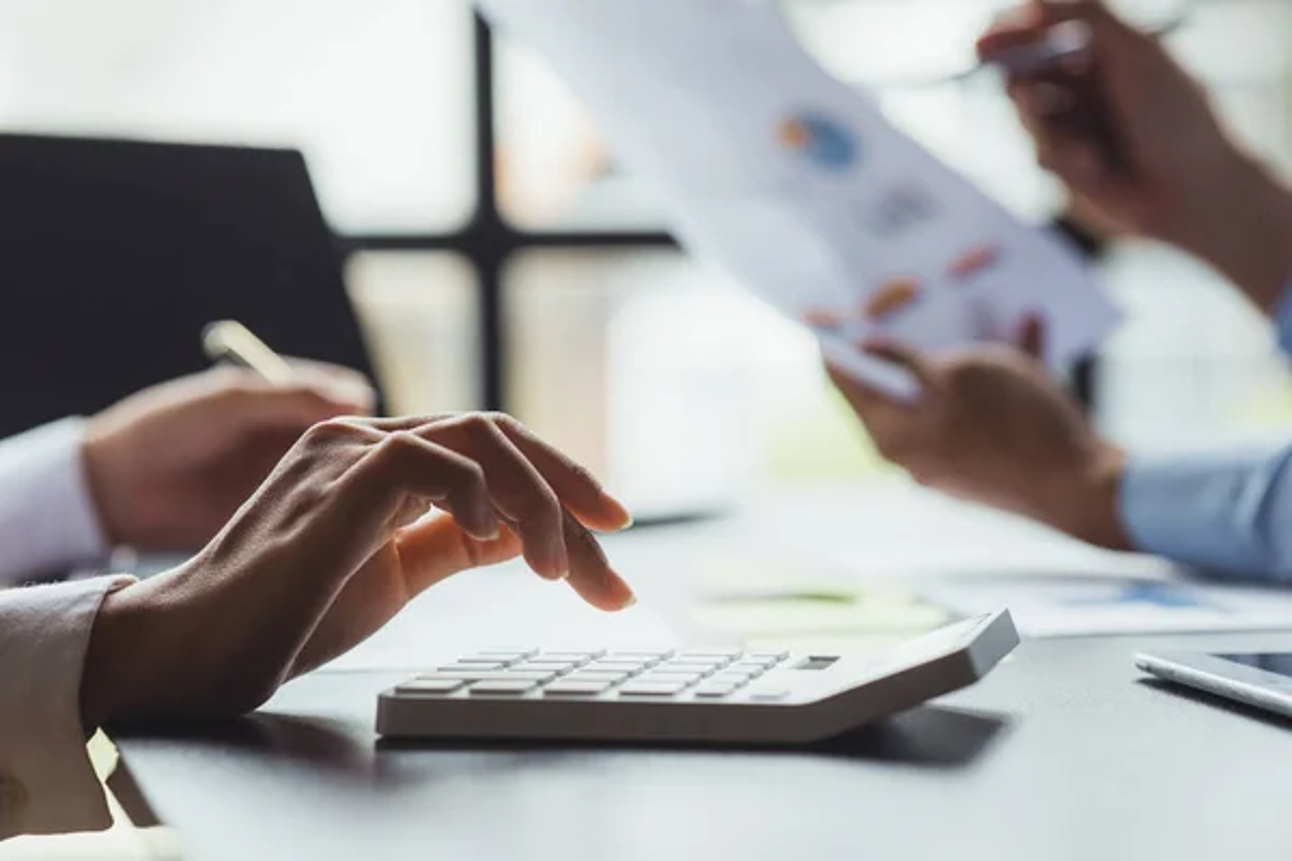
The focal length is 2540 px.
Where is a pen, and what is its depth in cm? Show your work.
Position in the image: (1054, 50)
Opposite edges: (948, 78), (1187, 18)
Span in the image = sqrt((1187 - 948)**2 + (78 - 18)**2) = 246 px
Actual span ~ 9.5 cm
Distance = focal length * actual span / span in the image = 2540 * 9.5 / 246 = 98.1 cm
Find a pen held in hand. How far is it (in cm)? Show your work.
Position in the image: (244, 351)
Opposite edges: (205, 330), (291, 377)
Span in the image = sqrt((291 - 205)**2 + (377 - 330)**2) = 98 px
Actual span ~ 3.8 cm
Distance = focal length * actual span / span in the image = 2540 * 3.8 / 98 = 98.5 cm
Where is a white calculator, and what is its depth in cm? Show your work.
Position in the image: (687, 689)
Opposite edges: (377, 711), (1010, 651)
Span in the image = sqrt((1010 - 377)**2 + (711 - 651)**2) = 636 px
Actual span ~ 14.8 cm
Distance = focal length * actual span / span in the image = 2540 * 14.8 / 636 = 59.1 cm
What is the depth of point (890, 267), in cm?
93.0
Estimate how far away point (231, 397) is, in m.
0.897
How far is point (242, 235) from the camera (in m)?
1.061
